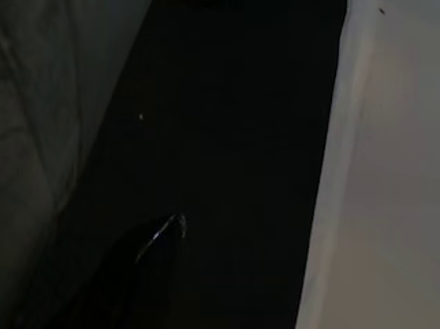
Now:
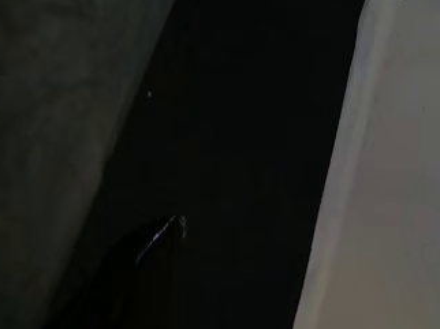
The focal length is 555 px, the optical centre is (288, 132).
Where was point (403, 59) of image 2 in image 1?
[387, 72]
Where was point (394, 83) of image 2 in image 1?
[379, 96]
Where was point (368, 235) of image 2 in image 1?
[362, 244]
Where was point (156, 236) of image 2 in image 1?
on the gripper
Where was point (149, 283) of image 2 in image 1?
on the gripper
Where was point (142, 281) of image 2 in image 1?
on the gripper
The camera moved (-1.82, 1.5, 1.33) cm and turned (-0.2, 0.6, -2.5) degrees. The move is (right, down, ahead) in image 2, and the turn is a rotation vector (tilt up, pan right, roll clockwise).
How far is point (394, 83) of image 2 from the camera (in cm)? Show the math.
Match in image 1: (379, 96)
Lens distortion: small
Without the rotation = (379, 96) rotated by (0.2, -0.6, 2.5) degrees = (375, 98)
Disparity in x = 375 − 394 = -19 px
Pixels from centre = 375 − 288 = 87 px
Depth = (focal length × move right − pixels from centre × move ahead) ÷ disparity = (555 × (-1.82) − 87 × 1.33) ÷ (-19) = (-1010.1 − 115.71) ÷ (-19) = -1125.81 ÷ (-19) = 59.3 cm
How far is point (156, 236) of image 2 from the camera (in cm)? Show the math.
Match in image 1: it moves with the camera, so can't triangulate
Depth ≈ 9.3 cm
